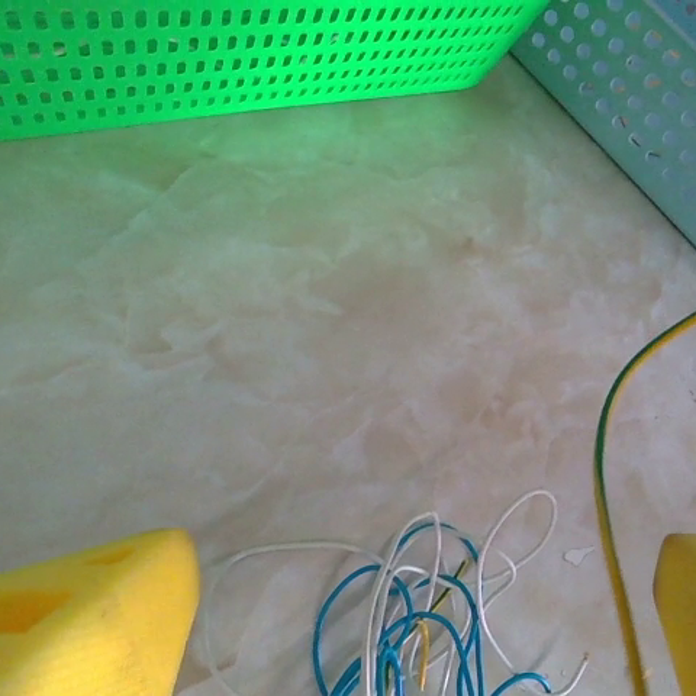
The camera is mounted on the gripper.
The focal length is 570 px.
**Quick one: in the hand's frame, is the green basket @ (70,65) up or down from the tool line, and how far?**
7.5 cm up

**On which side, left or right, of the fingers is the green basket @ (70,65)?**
left

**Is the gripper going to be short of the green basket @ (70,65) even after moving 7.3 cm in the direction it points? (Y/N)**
Y

